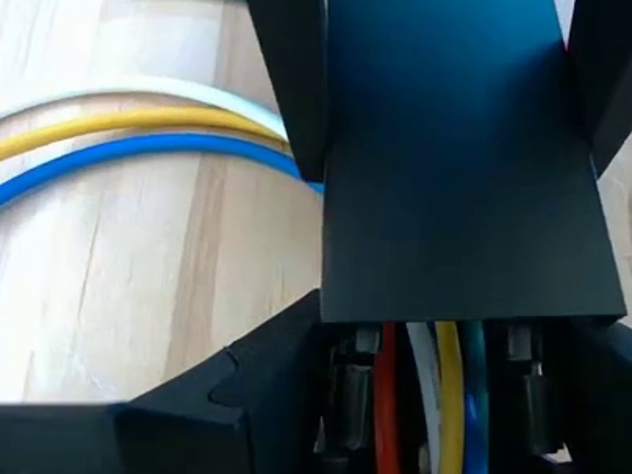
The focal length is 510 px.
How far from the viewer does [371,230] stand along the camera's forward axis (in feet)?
0.30

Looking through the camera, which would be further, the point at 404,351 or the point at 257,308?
the point at 257,308

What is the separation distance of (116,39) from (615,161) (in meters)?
0.17

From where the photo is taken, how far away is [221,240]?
153mm

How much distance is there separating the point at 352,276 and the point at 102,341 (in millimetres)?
89

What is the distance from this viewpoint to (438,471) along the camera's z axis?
0.10m

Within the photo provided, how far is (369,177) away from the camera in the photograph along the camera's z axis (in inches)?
3.73

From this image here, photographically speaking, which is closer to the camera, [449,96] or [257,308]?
[449,96]

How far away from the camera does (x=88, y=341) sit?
0.483ft

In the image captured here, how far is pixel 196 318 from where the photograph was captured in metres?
0.15

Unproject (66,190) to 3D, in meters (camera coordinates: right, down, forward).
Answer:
(-0.074, -0.014, 0.163)

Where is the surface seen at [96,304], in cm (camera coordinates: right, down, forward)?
(-6.0, 1.9, 15.0)

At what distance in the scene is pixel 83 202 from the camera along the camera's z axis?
161 mm

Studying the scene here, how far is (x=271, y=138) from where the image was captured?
15.6 centimetres

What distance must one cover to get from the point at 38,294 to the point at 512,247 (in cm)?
13.0

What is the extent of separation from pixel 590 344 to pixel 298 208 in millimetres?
95

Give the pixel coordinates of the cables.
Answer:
[75, 129]

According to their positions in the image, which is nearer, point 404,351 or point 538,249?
point 538,249
